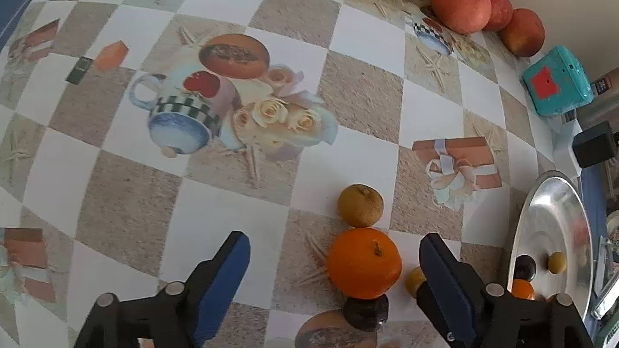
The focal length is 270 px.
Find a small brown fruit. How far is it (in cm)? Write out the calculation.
Position in the image: (360, 204)
Opposite edges: (337, 205), (383, 205)
Span in pixels = 383 - 337 = 46 px
Actual span ≈ 2.6 cm
Distance from the camera = focal length * actual span / span in pixels = 270 * 2.6 / 46 = 15.3 cm
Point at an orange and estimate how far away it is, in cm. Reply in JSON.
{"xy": [365, 262], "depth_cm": 12.4}
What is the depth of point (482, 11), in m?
0.227
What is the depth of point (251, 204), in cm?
14.7
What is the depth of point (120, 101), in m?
0.135
